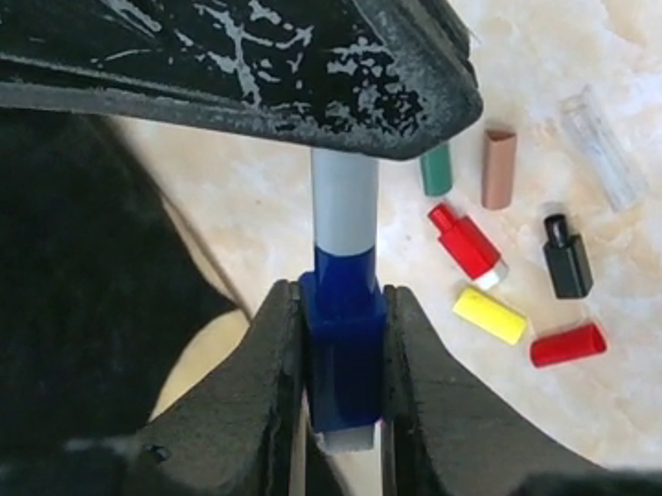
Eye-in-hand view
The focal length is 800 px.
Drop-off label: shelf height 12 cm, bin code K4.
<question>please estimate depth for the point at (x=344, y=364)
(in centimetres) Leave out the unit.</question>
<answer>12.1</answer>
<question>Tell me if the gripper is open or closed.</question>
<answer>The gripper is closed around an object.</answer>
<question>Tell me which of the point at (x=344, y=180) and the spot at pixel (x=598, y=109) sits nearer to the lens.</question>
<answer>point at (x=344, y=180)</answer>
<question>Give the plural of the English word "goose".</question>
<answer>Geese</answer>
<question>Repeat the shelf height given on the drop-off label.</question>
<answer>The shelf height is 12 cm.</answer>
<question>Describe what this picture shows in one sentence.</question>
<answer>A gripper holds a blue and white object above a pale mottled surface where several small coloured bottle-like and cylindrical items are scattered.</answer>
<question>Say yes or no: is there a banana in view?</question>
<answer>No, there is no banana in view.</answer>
